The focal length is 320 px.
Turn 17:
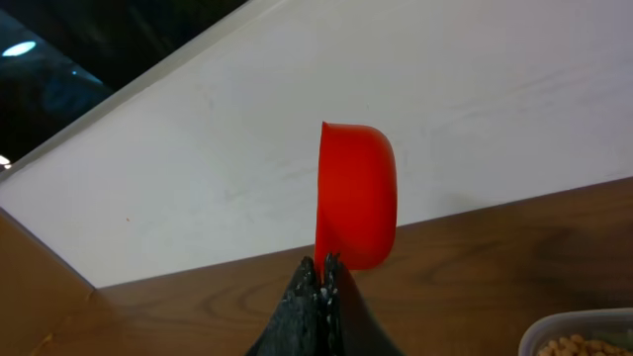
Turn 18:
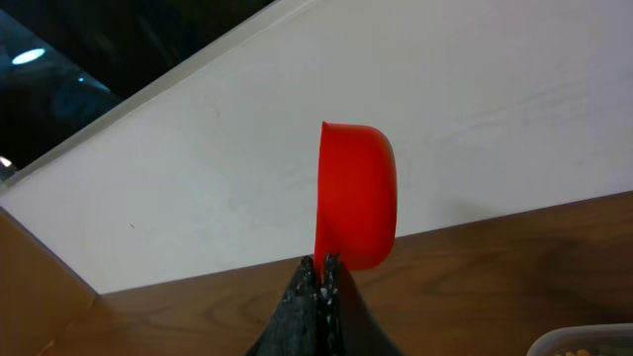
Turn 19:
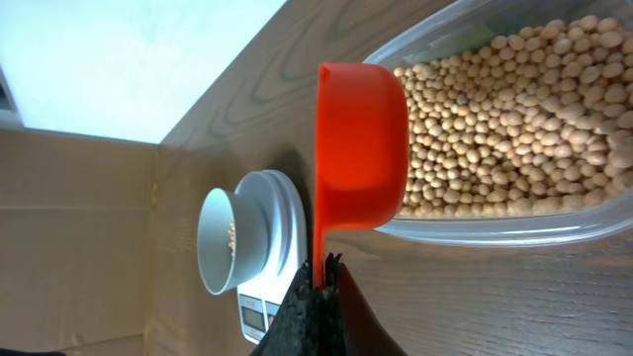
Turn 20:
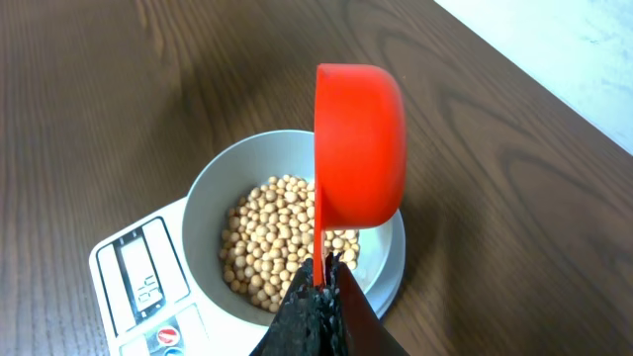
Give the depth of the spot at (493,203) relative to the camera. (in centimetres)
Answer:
28.1 cm
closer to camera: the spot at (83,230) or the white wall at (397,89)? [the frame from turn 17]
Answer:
the white wall at (397,89)
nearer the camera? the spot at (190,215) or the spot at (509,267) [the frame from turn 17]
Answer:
the spot at (509,267)
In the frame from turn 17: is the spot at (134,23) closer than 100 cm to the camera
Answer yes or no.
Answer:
yes
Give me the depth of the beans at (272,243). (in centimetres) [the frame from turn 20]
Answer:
20.8 cm
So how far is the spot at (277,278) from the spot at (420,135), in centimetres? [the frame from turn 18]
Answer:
34.8 cm
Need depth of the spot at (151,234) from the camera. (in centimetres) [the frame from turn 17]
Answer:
68.6 cm
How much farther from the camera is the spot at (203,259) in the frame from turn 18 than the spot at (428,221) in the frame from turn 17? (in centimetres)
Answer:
19.4 cm
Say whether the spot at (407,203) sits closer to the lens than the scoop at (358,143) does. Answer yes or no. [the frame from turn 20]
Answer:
no
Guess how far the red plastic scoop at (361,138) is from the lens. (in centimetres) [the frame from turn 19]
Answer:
9.4 cm
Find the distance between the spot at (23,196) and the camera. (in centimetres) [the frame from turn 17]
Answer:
73.5 cm
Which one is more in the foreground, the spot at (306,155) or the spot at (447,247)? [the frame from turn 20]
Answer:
the spot at (306,155)
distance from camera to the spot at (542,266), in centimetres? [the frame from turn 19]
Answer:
18.4 cm
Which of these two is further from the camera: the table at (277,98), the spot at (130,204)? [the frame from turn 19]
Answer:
the spot at (130,204)
